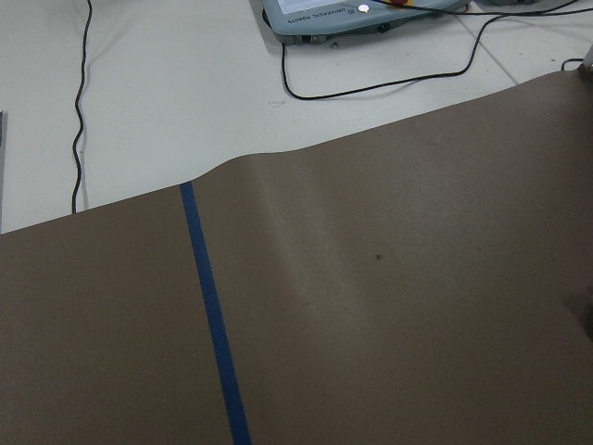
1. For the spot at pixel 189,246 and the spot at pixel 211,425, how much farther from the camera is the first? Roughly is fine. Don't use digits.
sixty-seven millimetres
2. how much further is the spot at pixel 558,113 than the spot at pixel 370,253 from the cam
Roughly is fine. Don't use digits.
fifty-seven millimetres
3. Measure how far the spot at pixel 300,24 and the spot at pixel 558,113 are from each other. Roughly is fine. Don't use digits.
three hundred forty-nine millimetres
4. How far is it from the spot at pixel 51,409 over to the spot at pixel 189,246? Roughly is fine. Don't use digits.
one hundred thirty-four millimetres
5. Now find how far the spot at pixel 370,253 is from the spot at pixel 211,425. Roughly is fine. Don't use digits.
one hundred fifty-two millimetres
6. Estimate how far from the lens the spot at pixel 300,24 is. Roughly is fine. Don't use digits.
five hundred seventy-six millimetres
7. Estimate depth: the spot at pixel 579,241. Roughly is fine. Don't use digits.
three hundred one millimetres
